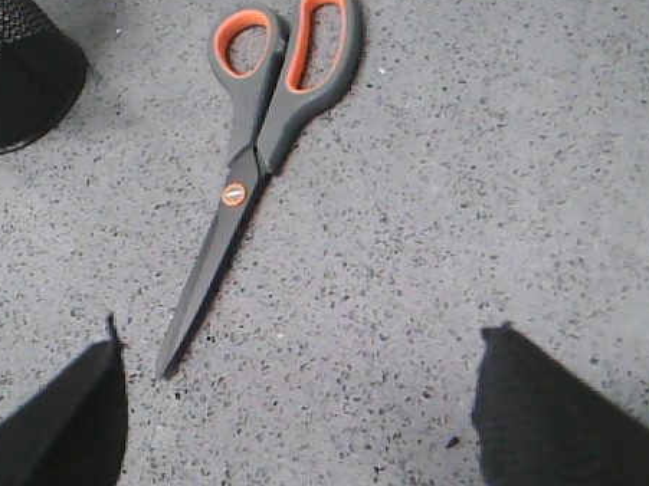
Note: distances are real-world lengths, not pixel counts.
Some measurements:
* **point <484, 246> distance from point <384, 38>:** 11.9 cm
* **camera range to point <484, 246>:** 26.5 cm
* **lens-to-point <384, 38> distance:** 32.6 cm
* **Euclidean point <541, 457>–point <338, 476>:** 16.4 cm
* **foreground pick, point <338, 476> vs point <541, 457>:** point <541, 457>
* **range to point <454, 190>:** 27.9 cm
